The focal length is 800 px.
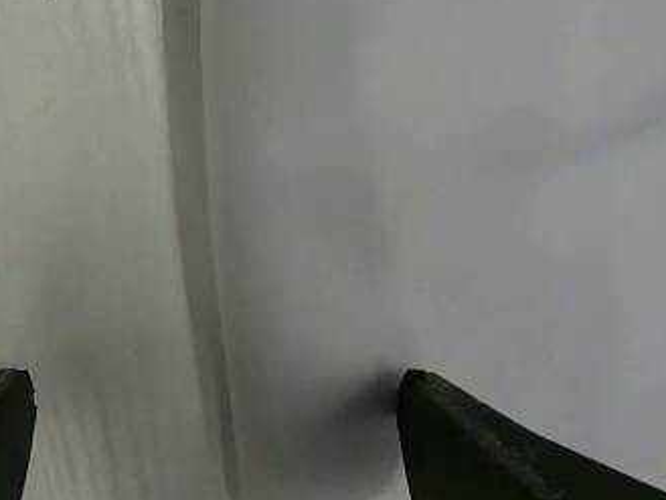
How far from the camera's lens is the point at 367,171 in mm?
149

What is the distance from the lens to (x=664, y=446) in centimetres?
20.9

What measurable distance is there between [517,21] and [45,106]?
86 millimetres

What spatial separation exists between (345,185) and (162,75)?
3.8 cm

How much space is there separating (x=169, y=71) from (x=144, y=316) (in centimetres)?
4.7

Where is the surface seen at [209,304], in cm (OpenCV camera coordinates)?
(-2.5, 1.1, 15.7)

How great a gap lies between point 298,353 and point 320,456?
0.027 m

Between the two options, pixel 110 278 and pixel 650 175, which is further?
pixel 650 175

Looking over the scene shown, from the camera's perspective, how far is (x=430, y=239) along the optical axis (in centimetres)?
16.0

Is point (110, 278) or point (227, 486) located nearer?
point (110, 278)

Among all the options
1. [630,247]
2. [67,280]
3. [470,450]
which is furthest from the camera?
[630,247]

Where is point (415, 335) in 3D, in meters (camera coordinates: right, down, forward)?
(0.016, 0.017, 0.166)

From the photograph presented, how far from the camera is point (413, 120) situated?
15.0 cm

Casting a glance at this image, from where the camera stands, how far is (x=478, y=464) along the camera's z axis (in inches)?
4.11

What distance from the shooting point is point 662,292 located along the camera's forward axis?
0.192m

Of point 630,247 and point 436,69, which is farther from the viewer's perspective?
point 630,247

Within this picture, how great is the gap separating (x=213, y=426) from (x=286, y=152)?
2.38 inches

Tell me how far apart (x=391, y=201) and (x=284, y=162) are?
0.023 m

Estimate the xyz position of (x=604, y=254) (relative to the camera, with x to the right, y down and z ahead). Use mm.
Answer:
(57, 1, 181)

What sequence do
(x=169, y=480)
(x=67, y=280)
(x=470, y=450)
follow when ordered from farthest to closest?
(x=169, y=480), (x=67, y=280), (x=470, y=450)

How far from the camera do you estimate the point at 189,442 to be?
163 millimetres

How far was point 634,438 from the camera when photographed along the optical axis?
203mm

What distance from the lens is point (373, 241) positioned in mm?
154
